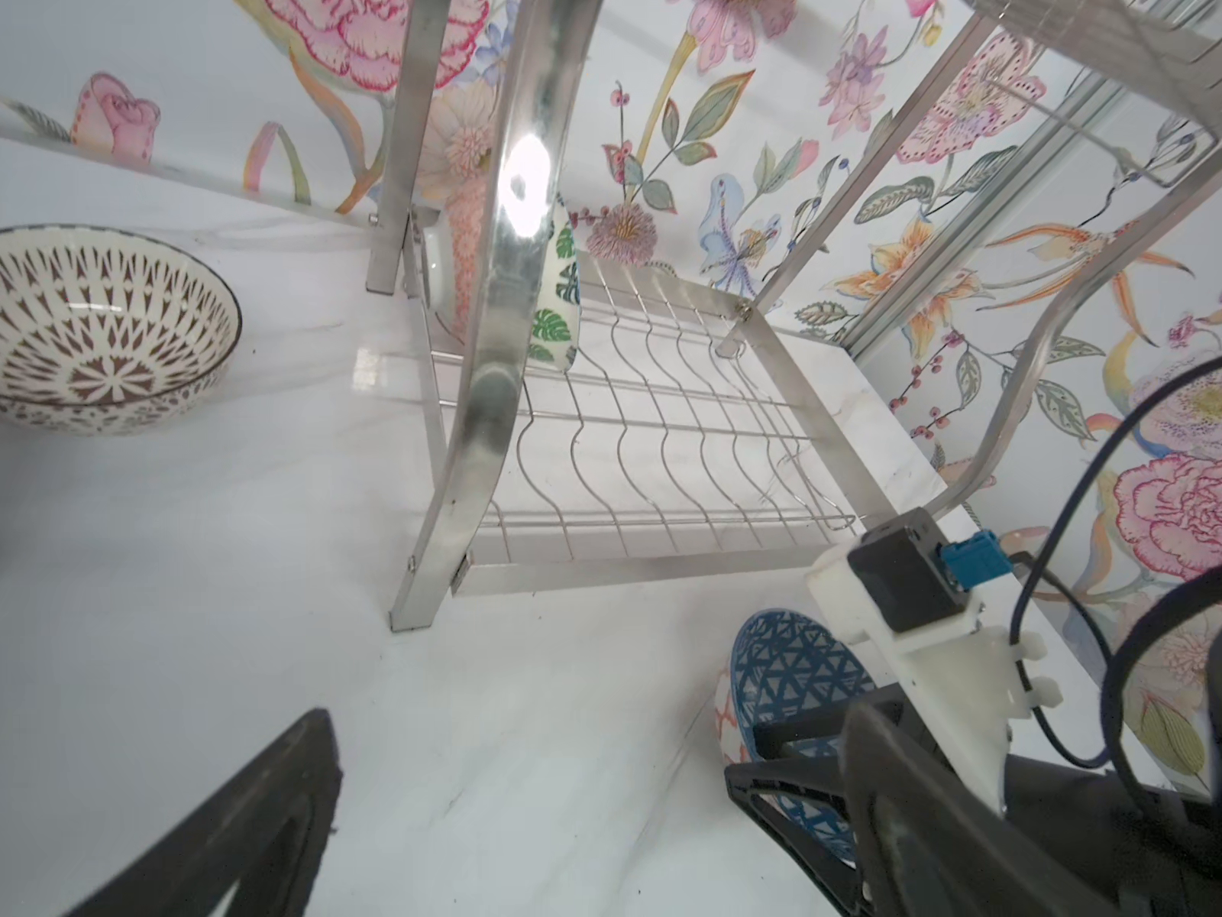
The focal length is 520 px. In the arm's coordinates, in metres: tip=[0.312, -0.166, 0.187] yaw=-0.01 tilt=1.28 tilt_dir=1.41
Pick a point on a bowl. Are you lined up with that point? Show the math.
Bowl: at (794, 675)
Where the gripper would land if lowered straight down: (398, 881)
Gap right in the picture ≈ 0.209 m
Gap up in the picture ≈ 0.098 m
Picture right, in the arm's axes = (cos(yaw), sin(yaw)) = (cos(-0.01), sin(-0.01)) = (1.000, -0.010)
Picture up, in the arm's axes = (-sin(yaw), cos(yaw)) = (0.010, 1.000)
Move = gap right × picture right + gap up × picture up = 0.209 × (1.000, -0.010) + 0.098 × (0.010, 1.000) = (0.210, 0.096) m
New position = tip + move = (0.312, -0.166) + (0.210, 0.096) = (0.522, -0.070) m
Length of the move = √(0.210² + 0.096²) = 0.231 m
Lined up (within 0.02 m)? 0.231 ≥ 0.02, so no
